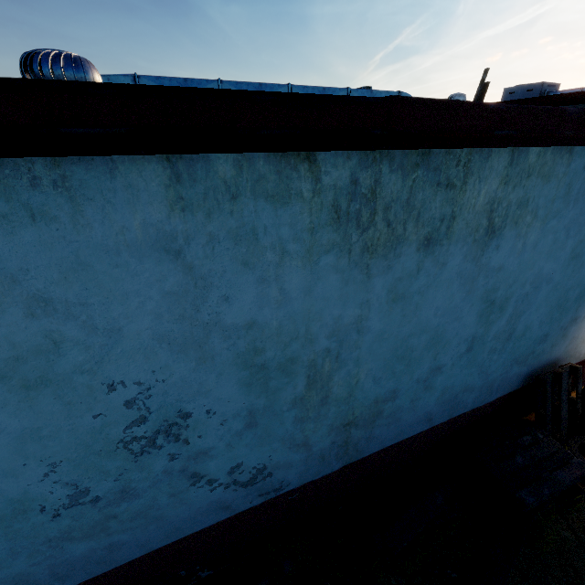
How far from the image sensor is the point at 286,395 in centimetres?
243

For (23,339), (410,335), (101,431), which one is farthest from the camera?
(410,335)

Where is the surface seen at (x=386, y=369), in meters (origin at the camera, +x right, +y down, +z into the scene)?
(0.90, 0.74, 2.81)

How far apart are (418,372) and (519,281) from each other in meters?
1.44

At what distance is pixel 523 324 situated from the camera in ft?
11.5

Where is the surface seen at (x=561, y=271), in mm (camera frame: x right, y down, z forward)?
(3070, -235, 3336)

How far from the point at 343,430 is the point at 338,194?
231cm

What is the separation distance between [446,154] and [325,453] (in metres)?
2.90

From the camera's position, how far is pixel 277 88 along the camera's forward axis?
418 centimetres

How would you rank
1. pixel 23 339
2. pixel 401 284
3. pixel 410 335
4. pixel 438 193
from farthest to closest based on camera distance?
pixel 410 335
pixel 401 284
pixel 438 193
pixel 23 339

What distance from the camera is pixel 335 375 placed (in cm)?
256

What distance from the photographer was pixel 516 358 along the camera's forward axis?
12.5 ft

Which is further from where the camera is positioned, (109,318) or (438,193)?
(438,193)

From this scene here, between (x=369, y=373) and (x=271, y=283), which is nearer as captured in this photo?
(x=271, y=283)

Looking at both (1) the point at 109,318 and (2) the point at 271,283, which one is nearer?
(1) the point at 109,318

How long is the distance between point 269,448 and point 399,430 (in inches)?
66.1

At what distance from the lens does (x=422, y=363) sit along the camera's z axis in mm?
3014

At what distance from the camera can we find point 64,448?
6.05 feet

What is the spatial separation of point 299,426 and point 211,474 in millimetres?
836

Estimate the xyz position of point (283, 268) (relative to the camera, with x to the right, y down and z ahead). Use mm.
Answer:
(-57, -159, 1917)

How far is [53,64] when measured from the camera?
2463 millimetres

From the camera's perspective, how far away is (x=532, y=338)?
148 inches

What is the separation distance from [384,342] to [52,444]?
2.50 m
